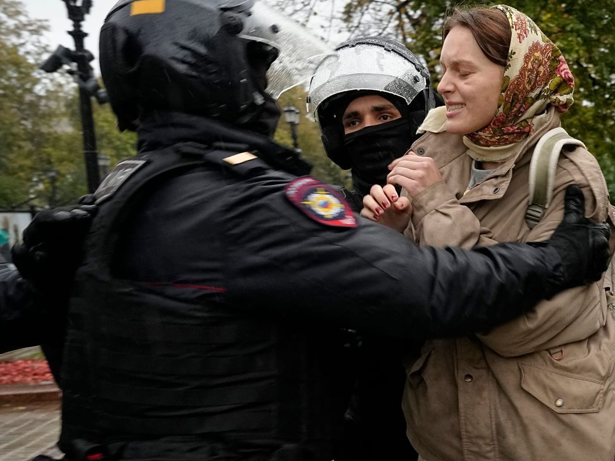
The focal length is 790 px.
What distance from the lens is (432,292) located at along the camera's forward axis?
1578mm

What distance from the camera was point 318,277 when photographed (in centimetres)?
156

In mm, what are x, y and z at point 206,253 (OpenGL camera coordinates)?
(-202, -46, -1591)

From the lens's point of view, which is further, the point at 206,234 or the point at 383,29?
the point at 383,29

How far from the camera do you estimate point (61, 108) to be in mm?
23021

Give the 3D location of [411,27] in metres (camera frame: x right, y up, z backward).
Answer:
(2.03, 3.96, -15.22)

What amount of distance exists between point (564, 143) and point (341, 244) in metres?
0.60

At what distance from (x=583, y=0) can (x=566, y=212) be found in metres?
12.7

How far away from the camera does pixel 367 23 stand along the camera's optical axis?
588 inches

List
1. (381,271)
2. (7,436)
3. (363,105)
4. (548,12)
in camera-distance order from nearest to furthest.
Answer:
(381,271) < (363,105) < (7,436) < (548,12)

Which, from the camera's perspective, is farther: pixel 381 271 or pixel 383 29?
pixel 383 29

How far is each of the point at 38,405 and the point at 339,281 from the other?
7730mm

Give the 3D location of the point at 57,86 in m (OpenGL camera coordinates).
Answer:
(-6.88, 3.96, -22.10)

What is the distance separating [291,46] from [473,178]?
57cm

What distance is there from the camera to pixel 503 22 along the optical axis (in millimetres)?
1853

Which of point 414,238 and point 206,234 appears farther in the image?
point 414,238

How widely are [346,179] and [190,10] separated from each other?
16.0m

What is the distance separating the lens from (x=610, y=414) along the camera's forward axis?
5.82 feet

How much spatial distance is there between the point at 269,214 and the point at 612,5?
14.1 m

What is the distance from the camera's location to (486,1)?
11123 millimetres

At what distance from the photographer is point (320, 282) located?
156 cm

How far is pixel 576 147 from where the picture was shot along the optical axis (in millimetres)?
1803

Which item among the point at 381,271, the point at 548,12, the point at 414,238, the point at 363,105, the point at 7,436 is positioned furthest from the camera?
the point at 548,12
